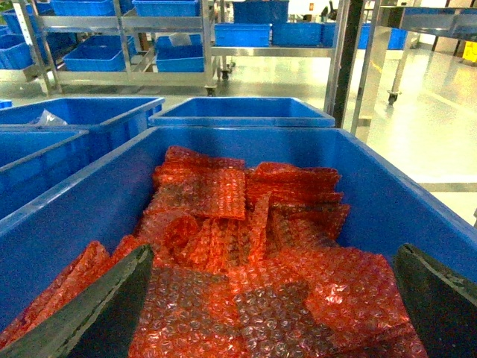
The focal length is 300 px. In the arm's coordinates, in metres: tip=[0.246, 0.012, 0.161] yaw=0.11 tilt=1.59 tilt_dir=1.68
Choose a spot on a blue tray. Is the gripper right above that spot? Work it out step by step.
Blue tray: pixel (105, 186)
Spot straight below the gripper: below the image
Gap right in the image ≈ -0.176 m
Gap up in the image ≈ 0.228 m
Image right, in the arm's axes = (cos(yaw), sin(yaw)) = (cos(0.11), sin(0.11)) = (0.994, 0.110)
Image up, in the arm's axes = (-sin(yaw), cos(yaw)) = (-0.110, 0.994)
Move = gap right * image right + gap up * image up = -0.176 * (0.994, 0.110) + 0.228 * (-0.110, 0.994) = (-0.200, 0.207) m
Target = tip + move = (0.246, 0.012) + (-0.200, 0.207) = (0.046, 0.219) m
Distance to move = sqrt((-0.200)^2 + 0.207^2) = 0.288 m
Lined up (within 0.02 m)? 0.288 >= 0.02, so no
